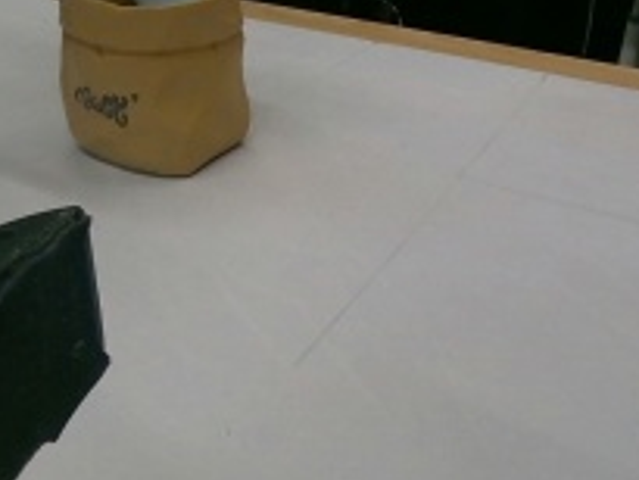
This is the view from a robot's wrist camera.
**Tell me if the spot at (606, 179) is farther away than the spot at (475, 472). Write 1 for yes and 0 for no.**
1

**Between the spot at (57, 135) and the spot at (475, 472), how far is it? No need to be exact.**
A straight line from the spot at (475, 472) to the spot at (57, 135) would be 26 centimeters long.

**How far is the spot at (590, 225) from me, looking through this camera? No need to be exact.**
Measured from the camera, the spot at (590, 225) is 26 centimeters away.

